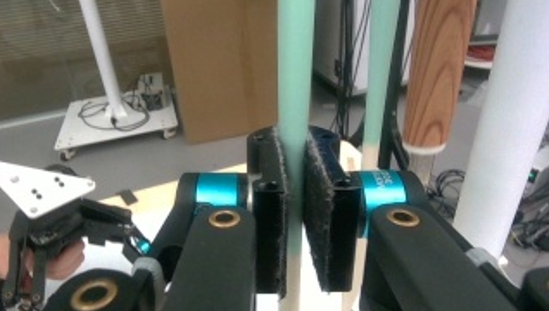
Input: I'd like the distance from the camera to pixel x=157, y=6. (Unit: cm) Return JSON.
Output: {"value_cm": 226.3}
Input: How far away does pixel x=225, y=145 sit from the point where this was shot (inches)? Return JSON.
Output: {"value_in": 78.4}
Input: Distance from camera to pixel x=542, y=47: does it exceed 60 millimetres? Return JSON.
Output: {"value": true}
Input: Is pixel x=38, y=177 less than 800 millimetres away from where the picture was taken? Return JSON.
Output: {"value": true}
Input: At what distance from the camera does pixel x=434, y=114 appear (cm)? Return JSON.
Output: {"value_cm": 16.4}
